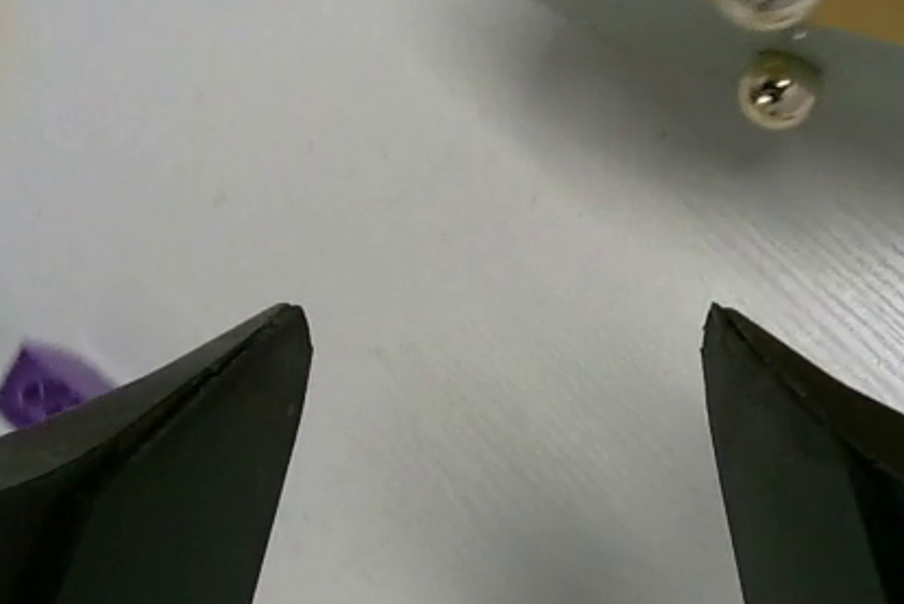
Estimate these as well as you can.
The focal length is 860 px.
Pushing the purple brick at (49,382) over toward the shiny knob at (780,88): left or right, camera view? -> right
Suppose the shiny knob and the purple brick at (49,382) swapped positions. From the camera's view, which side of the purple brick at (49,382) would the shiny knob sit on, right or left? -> left
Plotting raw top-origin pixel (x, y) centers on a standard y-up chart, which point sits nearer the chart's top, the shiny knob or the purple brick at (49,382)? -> the purple brick
